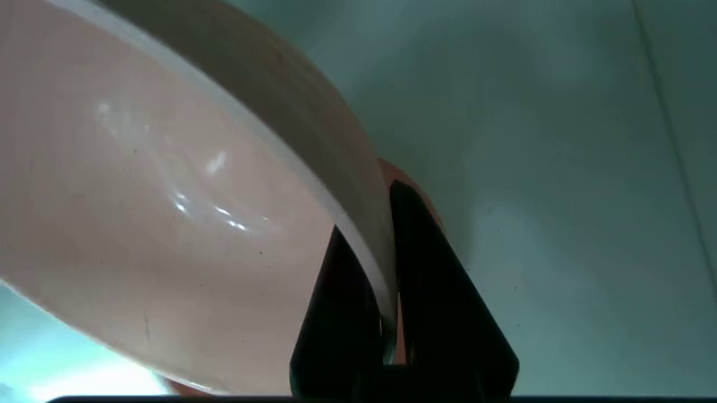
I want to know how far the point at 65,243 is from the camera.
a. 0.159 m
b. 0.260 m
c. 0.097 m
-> a
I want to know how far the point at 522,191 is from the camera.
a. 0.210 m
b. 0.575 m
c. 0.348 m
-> a
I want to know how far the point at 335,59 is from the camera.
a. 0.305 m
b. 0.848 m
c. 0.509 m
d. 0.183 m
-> a
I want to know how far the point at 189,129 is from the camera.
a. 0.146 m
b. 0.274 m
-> a
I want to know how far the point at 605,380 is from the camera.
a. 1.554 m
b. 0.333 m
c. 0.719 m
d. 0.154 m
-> d
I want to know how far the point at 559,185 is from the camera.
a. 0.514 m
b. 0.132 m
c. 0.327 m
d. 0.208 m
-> d
